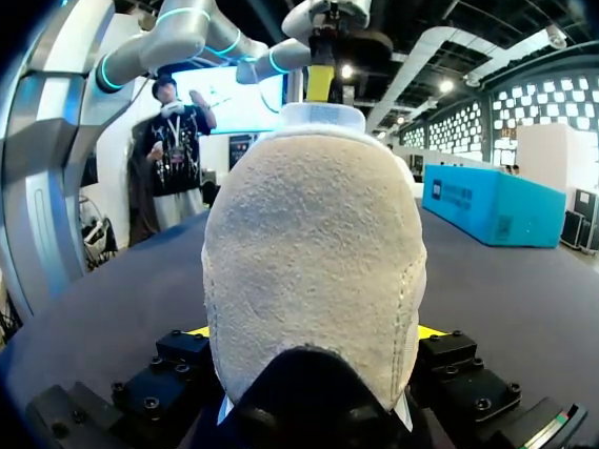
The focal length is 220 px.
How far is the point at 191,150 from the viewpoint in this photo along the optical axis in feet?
4.527

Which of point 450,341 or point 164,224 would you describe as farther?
point 164,224

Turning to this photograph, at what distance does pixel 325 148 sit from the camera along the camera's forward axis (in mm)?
58

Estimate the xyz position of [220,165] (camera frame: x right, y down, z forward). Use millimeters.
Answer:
(-1529, -1146, 3989)

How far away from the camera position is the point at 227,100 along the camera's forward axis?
165.8 cm

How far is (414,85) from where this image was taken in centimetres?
525.0

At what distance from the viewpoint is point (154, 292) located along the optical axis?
0.617ft

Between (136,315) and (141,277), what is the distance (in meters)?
0.084

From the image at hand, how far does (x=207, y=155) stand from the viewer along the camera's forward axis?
3504mm

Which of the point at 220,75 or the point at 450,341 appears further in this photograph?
the point at 220,75

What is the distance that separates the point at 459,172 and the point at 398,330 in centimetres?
50.8

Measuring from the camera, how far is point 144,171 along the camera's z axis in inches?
85.58

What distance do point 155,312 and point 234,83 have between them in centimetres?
203.0

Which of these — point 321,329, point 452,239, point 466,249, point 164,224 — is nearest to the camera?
point 321,329

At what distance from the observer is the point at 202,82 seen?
5.065 feet

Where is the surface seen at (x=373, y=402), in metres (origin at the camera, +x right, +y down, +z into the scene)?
(0.018, 0.047, 0.042)

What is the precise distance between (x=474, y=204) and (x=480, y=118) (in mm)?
7236

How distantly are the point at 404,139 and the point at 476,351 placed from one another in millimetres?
7726

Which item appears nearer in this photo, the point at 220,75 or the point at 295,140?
the point at 295,140

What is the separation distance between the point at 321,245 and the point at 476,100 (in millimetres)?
7901

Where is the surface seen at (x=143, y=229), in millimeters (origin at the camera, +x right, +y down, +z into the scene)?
(-1980, 26, 2305)

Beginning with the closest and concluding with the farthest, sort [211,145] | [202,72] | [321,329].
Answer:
[321,329] < [202,72] < [211,145]

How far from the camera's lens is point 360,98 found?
662.8cm
